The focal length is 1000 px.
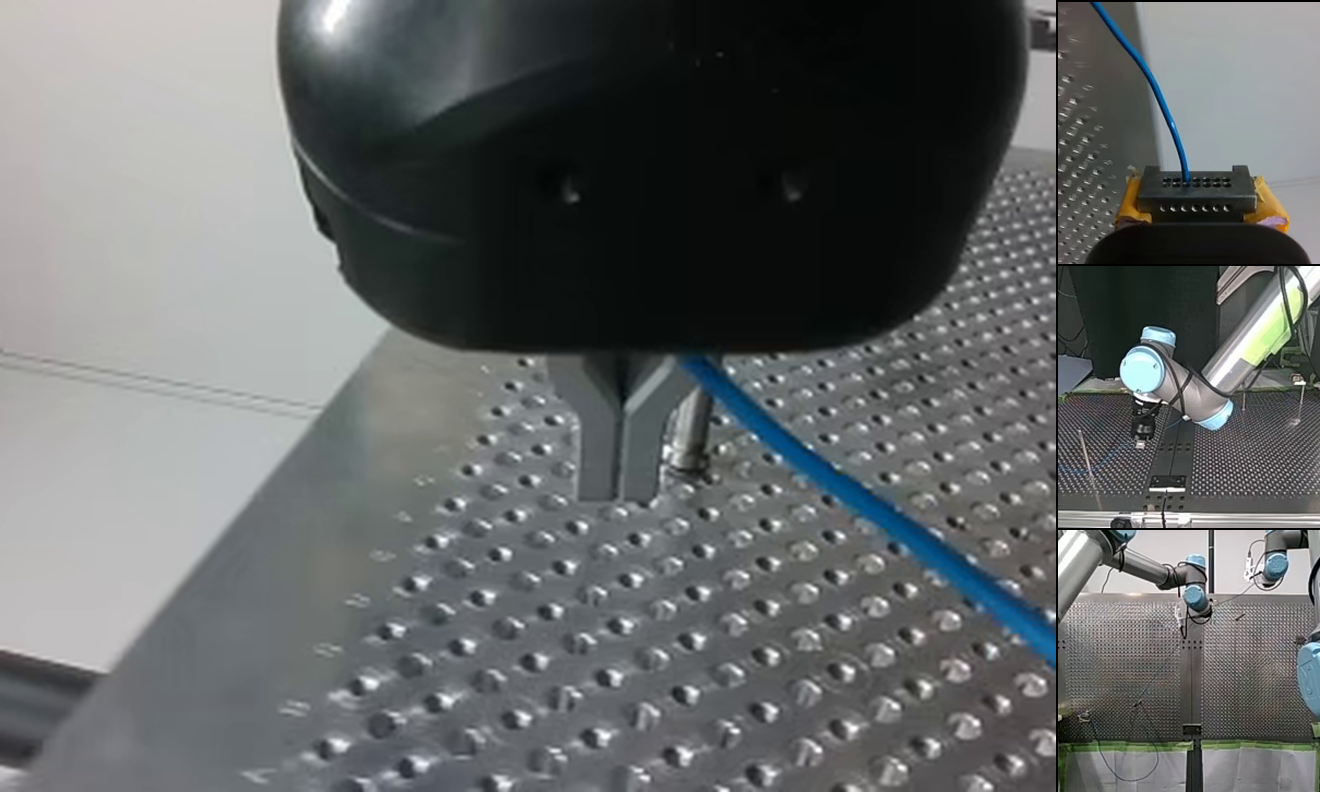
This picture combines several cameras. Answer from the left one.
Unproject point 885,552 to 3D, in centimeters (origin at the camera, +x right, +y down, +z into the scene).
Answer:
(11.2, 4.9, 31.2)

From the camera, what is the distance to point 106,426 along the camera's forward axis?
152.1 centimetres

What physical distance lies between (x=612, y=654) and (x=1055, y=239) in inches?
17.21

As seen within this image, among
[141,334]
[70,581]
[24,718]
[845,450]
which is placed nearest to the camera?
[24,718]

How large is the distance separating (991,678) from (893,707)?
32mm

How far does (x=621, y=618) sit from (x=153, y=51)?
1.287 meters

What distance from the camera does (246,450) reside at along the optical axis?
148.9cm

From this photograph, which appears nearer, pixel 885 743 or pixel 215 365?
pixel 885 743

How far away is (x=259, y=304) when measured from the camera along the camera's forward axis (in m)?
1.497

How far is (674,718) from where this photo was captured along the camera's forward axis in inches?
9.82

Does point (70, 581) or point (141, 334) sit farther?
point (141, 334)

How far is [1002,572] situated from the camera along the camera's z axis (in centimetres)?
30.6

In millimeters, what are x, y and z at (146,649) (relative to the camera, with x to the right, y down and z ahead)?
(-99, 65, 260)

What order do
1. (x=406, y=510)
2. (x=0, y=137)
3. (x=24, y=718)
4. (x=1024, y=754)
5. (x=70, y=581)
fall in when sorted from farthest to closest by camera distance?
(x=0, y=137)
(x=70, y=581)
(x=406, y=510)
(x=24, y=718)
(x=1024, y=754)

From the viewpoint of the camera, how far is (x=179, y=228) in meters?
1.466

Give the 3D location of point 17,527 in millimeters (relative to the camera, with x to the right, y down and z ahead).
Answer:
(-666, 171, 1322)

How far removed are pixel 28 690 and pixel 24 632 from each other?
1.020 m

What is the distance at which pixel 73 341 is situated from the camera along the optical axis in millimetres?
1619

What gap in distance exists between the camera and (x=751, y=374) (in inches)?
16.02

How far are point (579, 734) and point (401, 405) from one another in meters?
0.164

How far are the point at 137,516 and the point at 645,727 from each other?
123.2cm

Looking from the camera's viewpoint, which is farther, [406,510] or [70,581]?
[70,581]

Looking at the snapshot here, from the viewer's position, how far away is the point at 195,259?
1.485 meters
